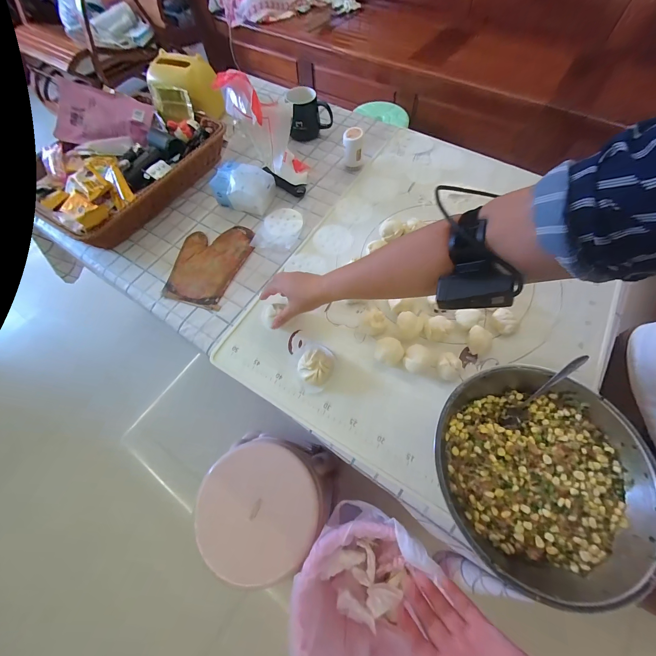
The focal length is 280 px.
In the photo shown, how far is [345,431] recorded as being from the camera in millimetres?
454

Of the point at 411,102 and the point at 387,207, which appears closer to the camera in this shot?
the point at 387,207

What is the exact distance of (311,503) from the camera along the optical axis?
61.5 cm

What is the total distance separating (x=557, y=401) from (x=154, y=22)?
236.8cm

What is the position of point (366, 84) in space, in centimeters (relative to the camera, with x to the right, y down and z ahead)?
(17.4, -109.9, 128.0)

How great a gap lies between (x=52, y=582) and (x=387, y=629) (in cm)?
109.1

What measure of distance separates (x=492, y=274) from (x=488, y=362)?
279 mm

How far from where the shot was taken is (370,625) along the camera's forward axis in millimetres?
592

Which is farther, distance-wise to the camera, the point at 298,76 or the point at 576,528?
the point at 298,76

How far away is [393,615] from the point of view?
614 mm

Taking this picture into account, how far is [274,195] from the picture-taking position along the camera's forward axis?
689mm

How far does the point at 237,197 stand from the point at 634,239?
25.50 inches

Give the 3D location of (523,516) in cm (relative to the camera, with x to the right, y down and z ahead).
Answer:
(25.3, 24.3, 36.6)

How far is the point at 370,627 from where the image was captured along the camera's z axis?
0.595 m

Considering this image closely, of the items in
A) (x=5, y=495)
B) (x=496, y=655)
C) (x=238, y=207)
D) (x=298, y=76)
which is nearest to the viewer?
(x=496, y=655)

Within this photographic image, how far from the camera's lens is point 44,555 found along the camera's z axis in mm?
960

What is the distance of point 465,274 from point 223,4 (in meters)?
2.025

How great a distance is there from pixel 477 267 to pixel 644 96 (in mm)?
1470

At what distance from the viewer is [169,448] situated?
4.413 feet

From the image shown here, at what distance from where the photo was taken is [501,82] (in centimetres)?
122.0

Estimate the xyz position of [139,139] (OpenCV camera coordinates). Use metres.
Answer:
(-0.497, -0.497, 0.745)

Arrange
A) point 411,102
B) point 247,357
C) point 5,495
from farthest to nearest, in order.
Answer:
point 411,102 > point 5,495 > point 247,357
